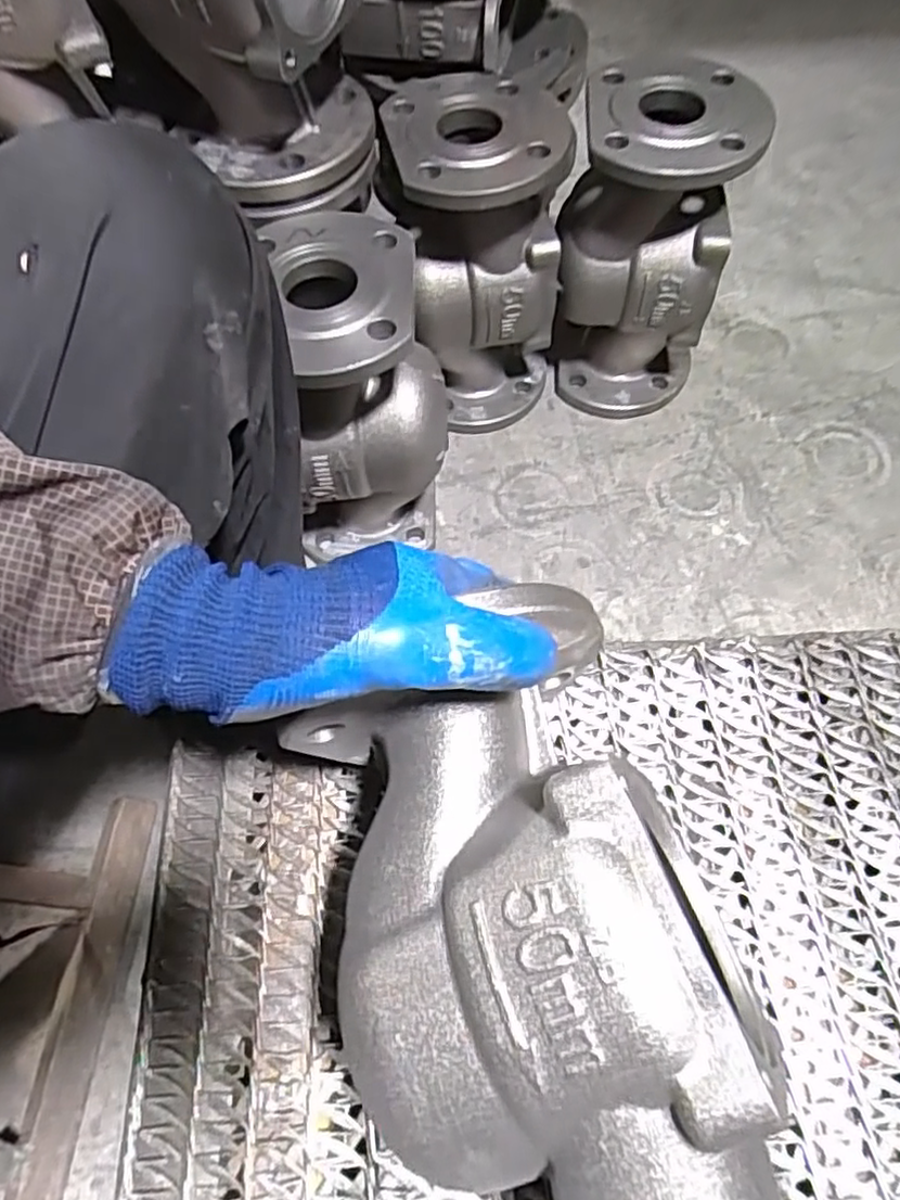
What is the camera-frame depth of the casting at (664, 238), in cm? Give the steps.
Edges: (690, 57), (613, 419)
True size across the view ≈ 34.6 cm
Size in the image = √((690 − 613)² + (419 − 57)²) = 370 px
Focal length ≈ 730 px
Depth = focal length × true size ÷ size in the image = 730 × 34.6 ÷ 370 = 68.3 cm
